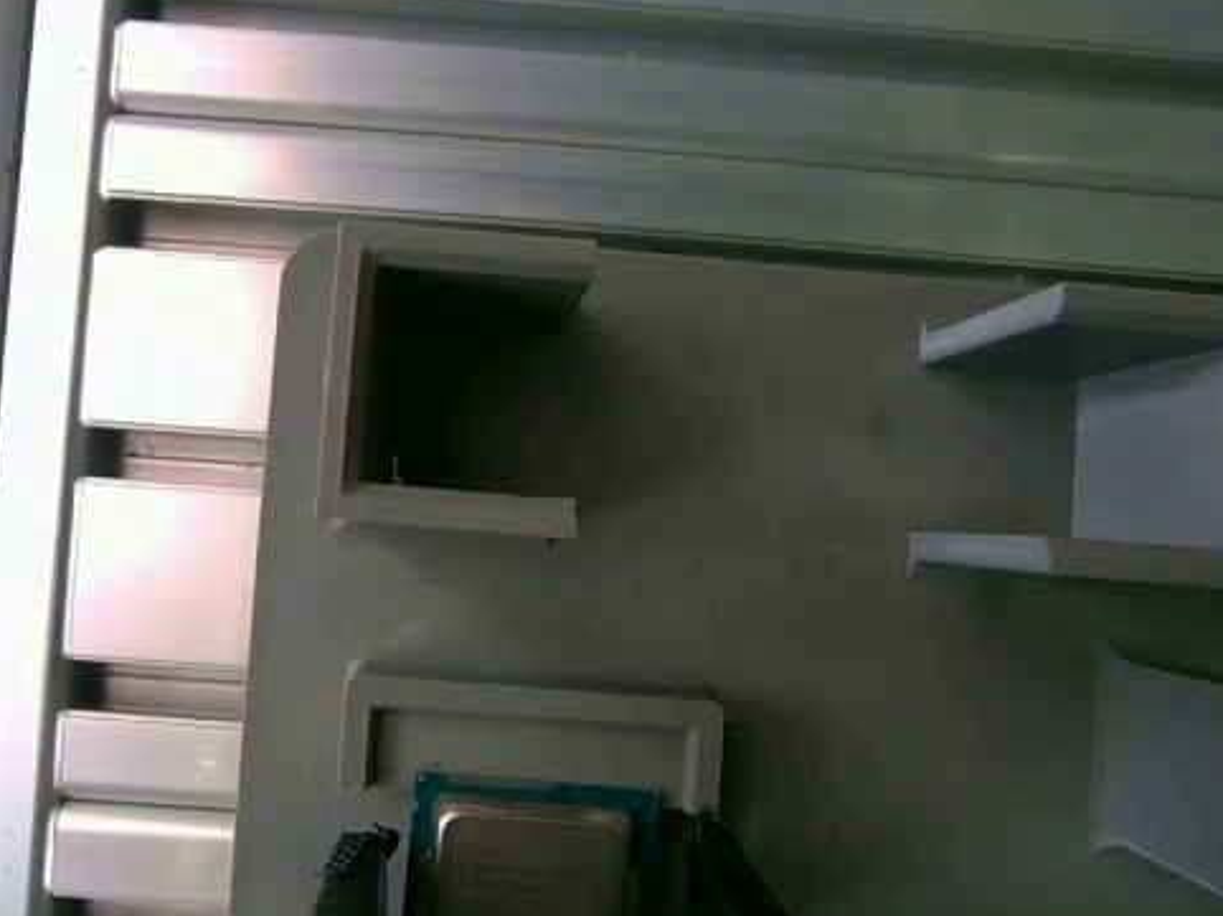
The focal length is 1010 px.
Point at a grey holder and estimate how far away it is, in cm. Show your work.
Position in the image: (1181, 475)
Edge pixels: (1098, 577), (1117, 293)
Size in the image = sqrt((1117 - 1098)^2 + (577 - 293)^2) = 285 px
Real size ≈ 3.8 cm
Depth = focal length * real size / size in the image = 1010 * 3.8 / 285 = 13.5 cm
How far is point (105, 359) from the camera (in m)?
0.172
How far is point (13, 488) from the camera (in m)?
0.172
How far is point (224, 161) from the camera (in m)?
0.174
